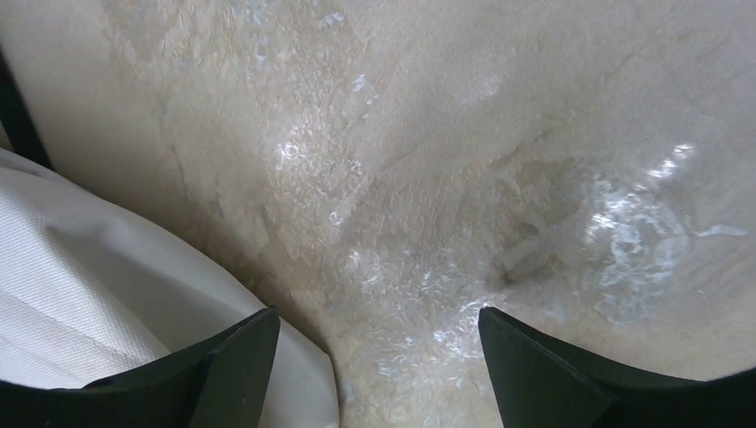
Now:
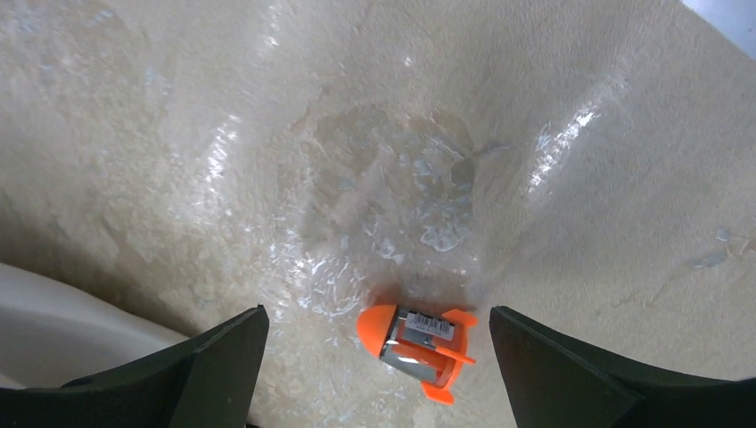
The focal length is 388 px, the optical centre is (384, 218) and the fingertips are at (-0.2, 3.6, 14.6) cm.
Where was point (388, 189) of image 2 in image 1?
[577, 247]
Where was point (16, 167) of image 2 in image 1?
[200, 143]
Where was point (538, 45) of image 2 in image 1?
out of view
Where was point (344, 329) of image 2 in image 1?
[474, 372]
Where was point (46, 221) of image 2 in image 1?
[209, 198]
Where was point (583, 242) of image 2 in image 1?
out of view
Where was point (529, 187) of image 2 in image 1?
[751, 281]
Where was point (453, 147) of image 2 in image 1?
[670, 221]
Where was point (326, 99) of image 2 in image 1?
[542, 143]
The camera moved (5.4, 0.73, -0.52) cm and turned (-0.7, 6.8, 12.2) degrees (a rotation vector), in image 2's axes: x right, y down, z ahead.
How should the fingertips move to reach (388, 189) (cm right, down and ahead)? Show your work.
In image 1: (577, 247)
Lens distortion: small
With the camera's turn undone = (577, 247) rotated by (0.7, -6.8, -12.2) degrees = (524, 206)
Parallax in x = 524 - 388 = 136 px
Pixels from centre = 524 - 384 = 140 px
Depth = (focal length × move right - pixels from centre × move ahead) / parallax = (388 × 5.4 - 140 × (-0.52)) / 136 = (2095.2 - (-72.8)) / 136 = 2168 / 136 = 15.9 cm
Right of the camera = (x - centre x) × depth / focal length = (388 - 384) × 15.9 / 388 = 0.2 cm
Down from the camera = (y - centre y) × depth / focal length = (189 - 218) × 15.9 / 388 = -1.2 cm
From the fingertips = (right, down, depth) - fingertips = (0.2, -1.2, 15.9) - (-0.2, 3.6, 14.6) = (0.4, -4.8, 1.3) cm
Would the fingertips close on that exact spot? no
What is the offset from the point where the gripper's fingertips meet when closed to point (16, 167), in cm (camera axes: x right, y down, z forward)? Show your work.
In image 1: (200, 143)
Lens distortion: small
With the camera's turn undone = (200, 143) rotated by (0.7, -6.8, -12.2) degrees = (126, 181)
Parallax in x = 126 - 16 = 110 px
Pixels from centre = 126 - 384 = -258 px
Depth = (focal length × move right - pixels from centre × move ahead) / parallax = (388 × 5.4 - (-258) × (-0.52)) / 110 = (2095.2 - 134.16) / 110 = 1961.04 / 110 = 17.8 cm
Right of the camera ≈ -17.1 cm
Down from the camera ≈ -2.4 cm
From the fingertips = (right, down, depth) - fingertips = (-17.1, -2.4, 17.8) - (-0.2, 3.6, 14.6) = (-16.9, -6.0, 3.2) cm
Would the fingertips close on that exact spot? no
